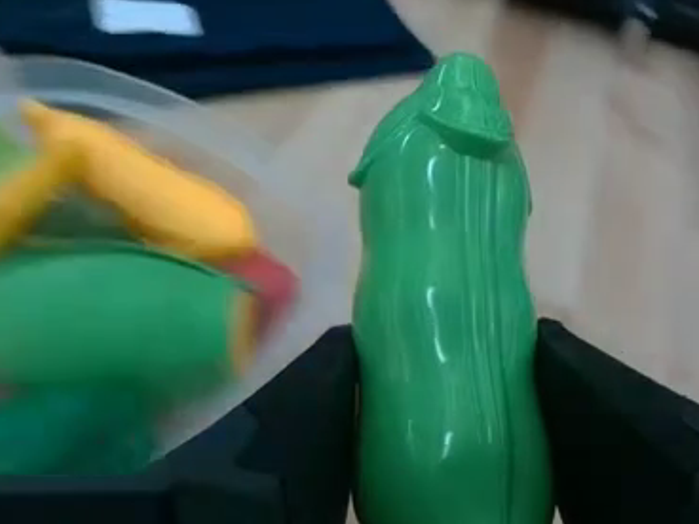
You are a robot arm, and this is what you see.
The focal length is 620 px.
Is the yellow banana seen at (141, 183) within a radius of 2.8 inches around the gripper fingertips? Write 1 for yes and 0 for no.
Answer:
0
